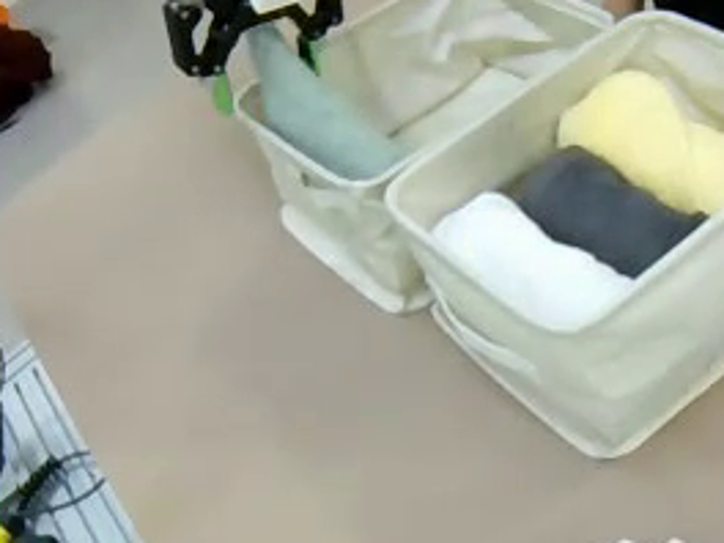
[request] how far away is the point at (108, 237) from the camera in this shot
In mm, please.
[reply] 1049 millimetres.
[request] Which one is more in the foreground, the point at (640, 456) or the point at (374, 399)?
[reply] The point at (640, 456).
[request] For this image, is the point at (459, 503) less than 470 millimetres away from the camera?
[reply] No.
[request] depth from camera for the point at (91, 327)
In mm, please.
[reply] 952 millimetres.
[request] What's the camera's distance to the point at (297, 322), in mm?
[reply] 850 millimetres.
